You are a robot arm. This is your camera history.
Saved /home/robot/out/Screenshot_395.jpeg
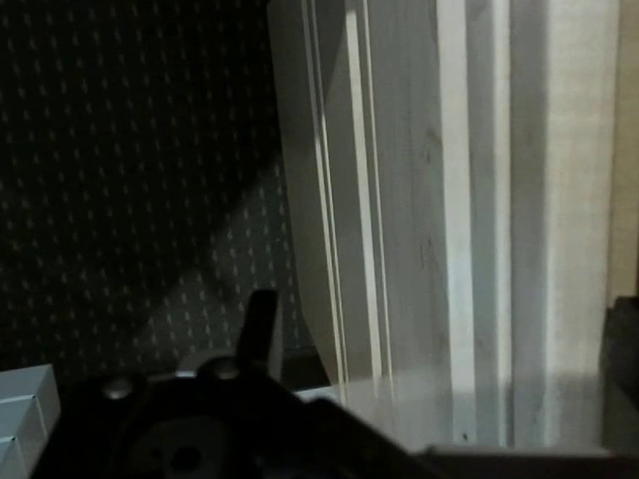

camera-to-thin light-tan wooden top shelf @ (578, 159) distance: 156 mm
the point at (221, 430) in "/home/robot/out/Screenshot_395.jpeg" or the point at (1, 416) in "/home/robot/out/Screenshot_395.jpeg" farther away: the point at (1, 416) in "/home/robot/out/Screenshot_395.jpeg"
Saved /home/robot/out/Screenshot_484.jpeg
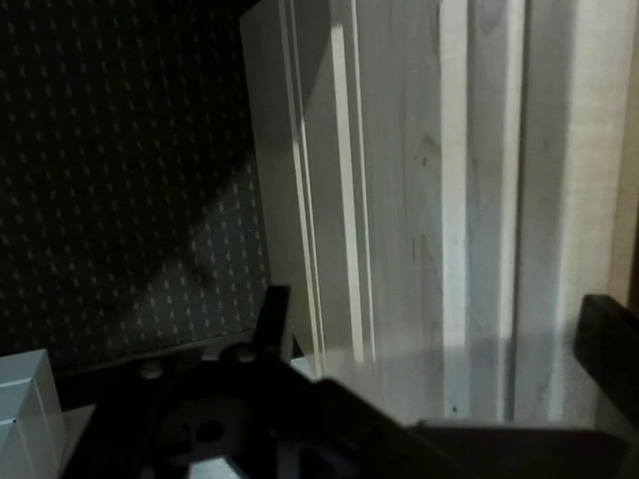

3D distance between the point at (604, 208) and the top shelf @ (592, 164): 14 mm
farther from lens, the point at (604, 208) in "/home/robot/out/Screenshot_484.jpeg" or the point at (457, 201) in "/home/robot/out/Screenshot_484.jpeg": the point at (457, 201) in "/home/robot/out/Screenshot_484.jpeg"
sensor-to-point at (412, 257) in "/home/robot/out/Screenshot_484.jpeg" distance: 270 mm
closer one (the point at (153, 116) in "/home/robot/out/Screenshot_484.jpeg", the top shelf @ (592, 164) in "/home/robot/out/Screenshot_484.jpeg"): the top shelf @ (592, 164) in "/home/robot/out/Screenshot_484.jpeg"
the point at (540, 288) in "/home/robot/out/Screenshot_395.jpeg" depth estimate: 171 mm
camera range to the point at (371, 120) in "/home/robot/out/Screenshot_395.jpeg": 328 mm
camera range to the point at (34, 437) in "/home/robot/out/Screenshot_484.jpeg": 586 mm
